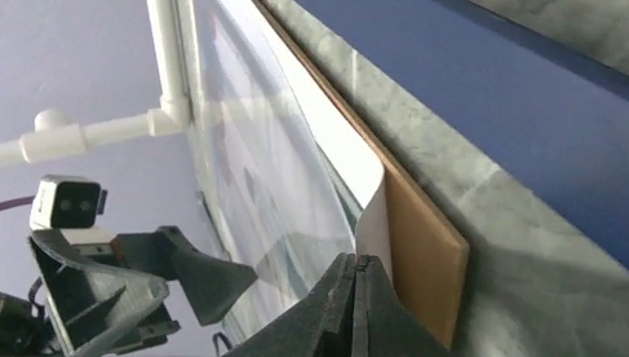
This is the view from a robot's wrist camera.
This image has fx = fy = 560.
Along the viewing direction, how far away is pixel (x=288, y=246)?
32.5 centimeters
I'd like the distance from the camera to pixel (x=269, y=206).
35.2 centimeters
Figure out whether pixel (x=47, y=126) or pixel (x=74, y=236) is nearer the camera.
pixel (x=74, y=236)
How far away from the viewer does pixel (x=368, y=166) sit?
17.6 centimeters
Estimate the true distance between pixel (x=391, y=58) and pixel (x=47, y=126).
63.6 centimeters
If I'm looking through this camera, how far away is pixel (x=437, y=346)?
8.2 centimeters
